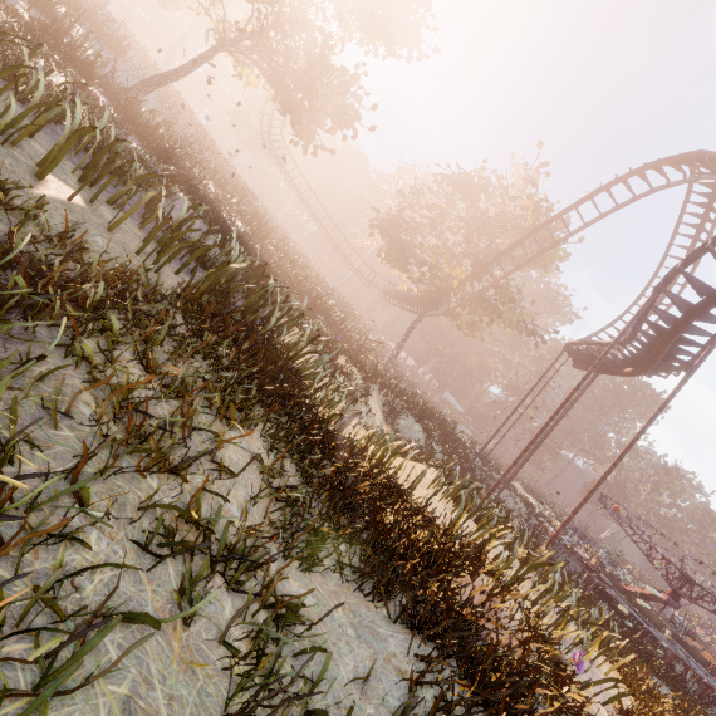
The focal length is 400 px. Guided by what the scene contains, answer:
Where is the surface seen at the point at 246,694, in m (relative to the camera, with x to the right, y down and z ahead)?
(-0.60, 1.81, 2.25)

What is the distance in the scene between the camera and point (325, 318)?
994 inches

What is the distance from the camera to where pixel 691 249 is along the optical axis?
28.0 meters

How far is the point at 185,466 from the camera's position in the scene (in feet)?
10.1

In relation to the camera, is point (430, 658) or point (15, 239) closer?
point (15, 239)

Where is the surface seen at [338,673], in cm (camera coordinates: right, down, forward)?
(-15, 240, 315)

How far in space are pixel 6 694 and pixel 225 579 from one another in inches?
55.4

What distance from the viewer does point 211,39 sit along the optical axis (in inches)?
2607

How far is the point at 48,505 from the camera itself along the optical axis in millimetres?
1877

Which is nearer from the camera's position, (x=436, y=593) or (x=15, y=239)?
(x=15, y=239)

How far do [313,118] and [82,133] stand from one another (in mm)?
17419

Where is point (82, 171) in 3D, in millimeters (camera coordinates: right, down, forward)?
(-4735, -3218, 6902)

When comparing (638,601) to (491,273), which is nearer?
(638,601)

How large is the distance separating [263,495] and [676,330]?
43.4ft

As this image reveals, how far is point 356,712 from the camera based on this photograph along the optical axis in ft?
9.70

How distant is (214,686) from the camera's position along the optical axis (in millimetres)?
2071

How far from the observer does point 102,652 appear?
167cm

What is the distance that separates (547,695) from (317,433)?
16.0 feet

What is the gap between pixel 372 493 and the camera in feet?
21.5

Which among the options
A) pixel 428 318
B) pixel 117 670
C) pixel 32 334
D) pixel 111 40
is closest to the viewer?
pixel 117 670

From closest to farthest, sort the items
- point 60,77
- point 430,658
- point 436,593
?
point 430,658
point 436,593
point 60,77

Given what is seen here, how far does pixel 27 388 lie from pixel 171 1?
178 feet

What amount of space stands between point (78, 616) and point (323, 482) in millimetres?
4285
